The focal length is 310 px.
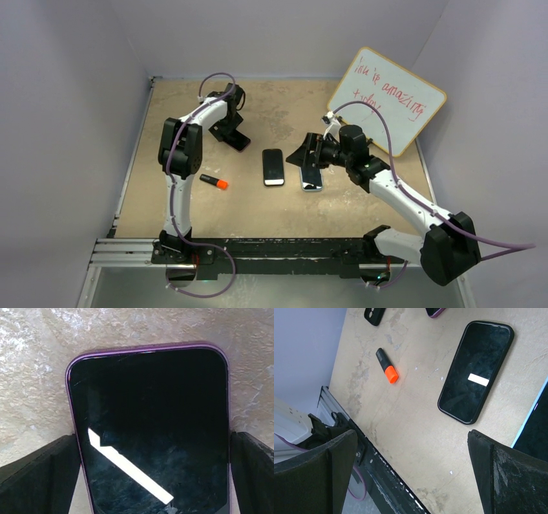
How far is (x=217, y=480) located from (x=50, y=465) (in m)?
0.083

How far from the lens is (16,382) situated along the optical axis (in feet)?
0.474

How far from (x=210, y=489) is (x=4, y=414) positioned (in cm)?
10.7

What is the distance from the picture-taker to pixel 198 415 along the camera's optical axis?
14.0 cm

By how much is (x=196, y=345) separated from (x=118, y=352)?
34mm

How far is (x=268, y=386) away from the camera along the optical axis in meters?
0.136

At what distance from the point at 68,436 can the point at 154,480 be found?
4.8cm

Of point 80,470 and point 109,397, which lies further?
point 80,470

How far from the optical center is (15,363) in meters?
0.141

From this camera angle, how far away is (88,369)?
0.134 metres

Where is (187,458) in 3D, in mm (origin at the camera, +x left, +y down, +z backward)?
(-25, 23, -150)

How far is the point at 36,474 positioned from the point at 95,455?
0.159ft

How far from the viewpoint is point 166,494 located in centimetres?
15.9

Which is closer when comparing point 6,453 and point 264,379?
point 264,379

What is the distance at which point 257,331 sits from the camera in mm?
126

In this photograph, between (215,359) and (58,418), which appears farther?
(58,418)

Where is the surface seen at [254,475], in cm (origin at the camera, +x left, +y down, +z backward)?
(-4.2, 2.3, -10.6)

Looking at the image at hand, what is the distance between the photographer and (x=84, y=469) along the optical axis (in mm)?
156

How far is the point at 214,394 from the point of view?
0.135 m

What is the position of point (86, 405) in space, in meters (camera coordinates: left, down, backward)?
(0.022, -0.003, -0.141)

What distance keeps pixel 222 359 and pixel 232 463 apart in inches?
1.98
